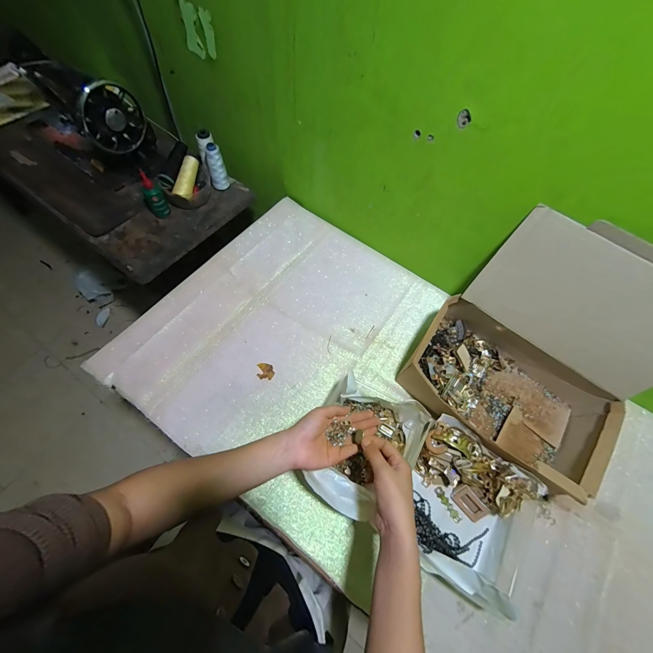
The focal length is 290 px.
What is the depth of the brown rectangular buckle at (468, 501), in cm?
50.0
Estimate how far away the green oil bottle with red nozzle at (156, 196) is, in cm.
70.7
